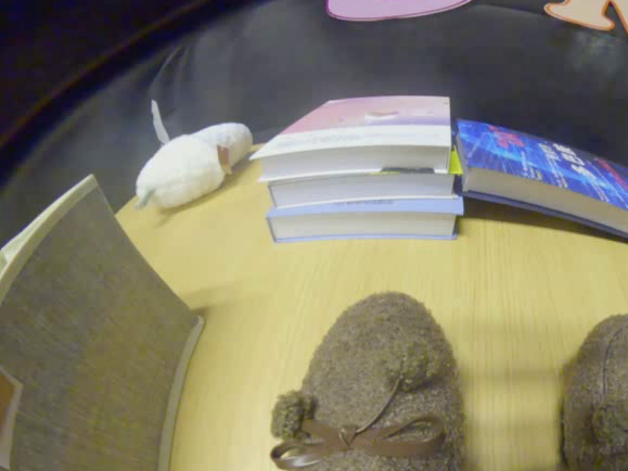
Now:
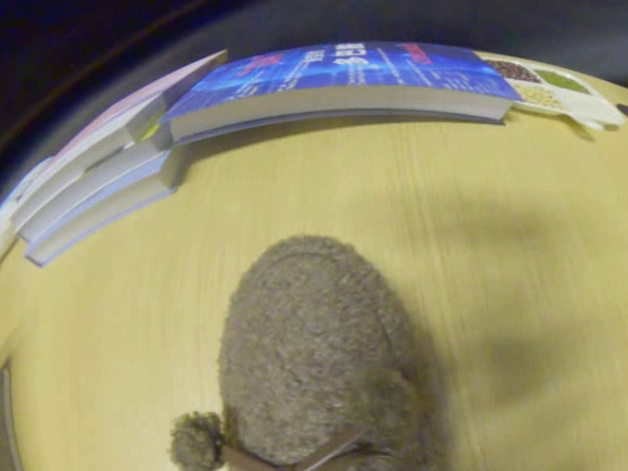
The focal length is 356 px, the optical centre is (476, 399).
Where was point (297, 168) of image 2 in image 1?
[556, 259]
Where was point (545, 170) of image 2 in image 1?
out of view
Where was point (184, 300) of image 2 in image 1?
[483, 329]
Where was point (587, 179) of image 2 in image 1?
out of view
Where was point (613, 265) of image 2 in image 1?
out of view
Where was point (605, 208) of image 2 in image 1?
out of view
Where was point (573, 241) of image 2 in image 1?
out of view
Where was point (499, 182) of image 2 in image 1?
out of view
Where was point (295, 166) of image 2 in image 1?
[554, 256]
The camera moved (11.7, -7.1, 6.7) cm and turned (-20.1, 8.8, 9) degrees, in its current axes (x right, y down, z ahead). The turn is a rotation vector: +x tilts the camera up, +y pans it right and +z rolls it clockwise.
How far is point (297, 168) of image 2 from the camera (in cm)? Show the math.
In image 1: (556, 259)
Lens distortion: too large to triangulate
Estimated depth: about 16.2 cm
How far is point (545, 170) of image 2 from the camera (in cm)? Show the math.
In image 1: out of view, so can't triangulate
Estimated depth: about 22.1 cm
